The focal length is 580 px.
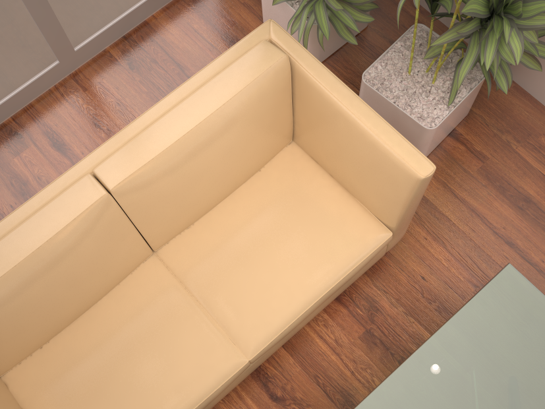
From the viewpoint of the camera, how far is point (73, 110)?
122 inches

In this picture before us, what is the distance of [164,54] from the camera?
322cm

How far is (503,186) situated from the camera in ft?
9.25

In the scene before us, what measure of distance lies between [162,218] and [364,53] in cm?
156

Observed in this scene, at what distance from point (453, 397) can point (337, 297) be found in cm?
83

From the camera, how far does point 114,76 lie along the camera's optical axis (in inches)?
125

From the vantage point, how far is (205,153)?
212 cm

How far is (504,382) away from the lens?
6.26ft

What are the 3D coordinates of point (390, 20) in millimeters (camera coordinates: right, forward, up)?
(631, 3250, 975)

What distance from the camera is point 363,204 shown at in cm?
238

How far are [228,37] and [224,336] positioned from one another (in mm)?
1759

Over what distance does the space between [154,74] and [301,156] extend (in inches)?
44.1

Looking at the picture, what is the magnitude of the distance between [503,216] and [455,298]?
480 millimetres

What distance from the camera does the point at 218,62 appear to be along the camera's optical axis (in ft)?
7.21

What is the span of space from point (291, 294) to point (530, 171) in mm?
1427

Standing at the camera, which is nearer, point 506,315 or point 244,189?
point 506,315

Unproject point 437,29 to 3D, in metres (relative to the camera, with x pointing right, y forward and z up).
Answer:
(0.88, 3.21, 0.92)

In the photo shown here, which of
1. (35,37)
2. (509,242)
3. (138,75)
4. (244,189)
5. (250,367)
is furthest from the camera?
(138,75)

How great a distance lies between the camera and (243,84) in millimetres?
2109

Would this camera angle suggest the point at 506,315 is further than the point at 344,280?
No

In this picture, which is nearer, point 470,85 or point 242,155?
point 242,155

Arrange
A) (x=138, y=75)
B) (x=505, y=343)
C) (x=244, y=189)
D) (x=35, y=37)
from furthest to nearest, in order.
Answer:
(x=138, y=75), (x=35, y=37), (x=244, y=189), (x=505, y=343)

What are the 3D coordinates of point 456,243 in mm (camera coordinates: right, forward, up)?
(857, 2710, -183)
